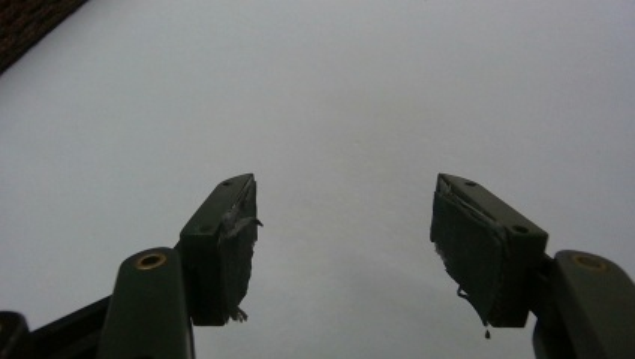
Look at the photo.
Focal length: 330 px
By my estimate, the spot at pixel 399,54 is 22.0 centimetres from the camera.
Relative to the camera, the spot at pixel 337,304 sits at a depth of 15.0 centimetres.
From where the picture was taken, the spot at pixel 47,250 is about 19.8 centimetres away.
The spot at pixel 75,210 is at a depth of 21.0 centimetres.
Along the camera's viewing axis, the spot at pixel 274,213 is 18.0 centimetres out.
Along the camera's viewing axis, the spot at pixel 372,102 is 20.5 centimetres out.
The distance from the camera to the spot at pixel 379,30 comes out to 23.5 centimetres.
